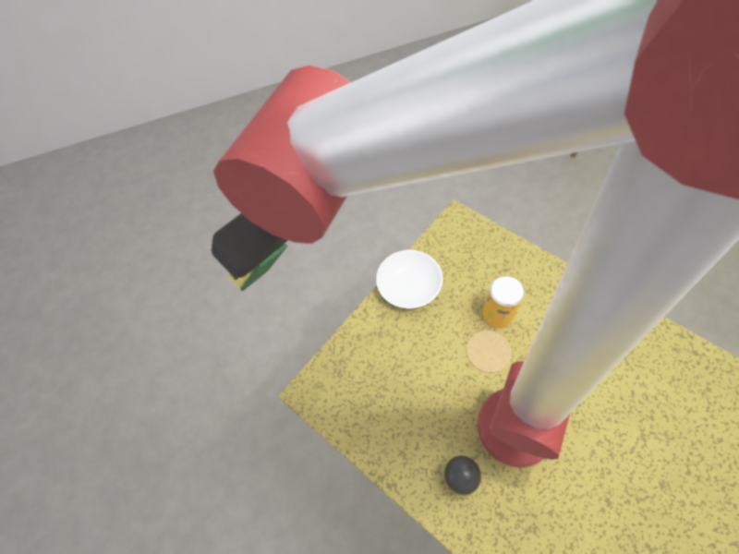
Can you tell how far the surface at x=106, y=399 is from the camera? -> 1.97 meters
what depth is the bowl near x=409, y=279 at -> 1.06 meters
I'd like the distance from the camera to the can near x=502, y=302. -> 0.88 meters
